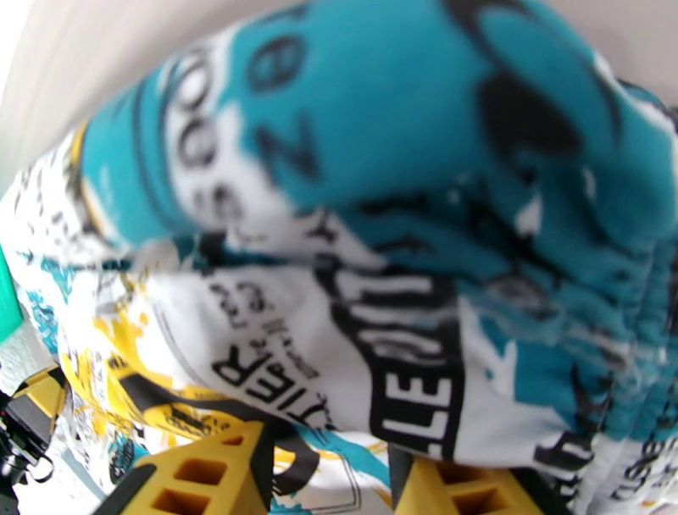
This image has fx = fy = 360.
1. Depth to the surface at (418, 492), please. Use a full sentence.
The camera sees the surface at (418, 492) at a depth of 59 millimetres.
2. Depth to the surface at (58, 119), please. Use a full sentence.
The camera sees the surface at (58, 119) at a depth of 148 millimetres.
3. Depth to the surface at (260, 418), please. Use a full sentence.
The camera sees the surface at (260, 418) at a depth of 91 millimetres.
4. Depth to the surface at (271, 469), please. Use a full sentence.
The camera sees the surface at (271, 469) at a depth of 86 millimetres.
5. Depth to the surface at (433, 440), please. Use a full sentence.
The camera sees the surface at (433, 440) at a depth of 62 millimetres.
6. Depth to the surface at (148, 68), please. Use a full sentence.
The camera sees the surface at (148, 68) at a depth of 99 millimetres.
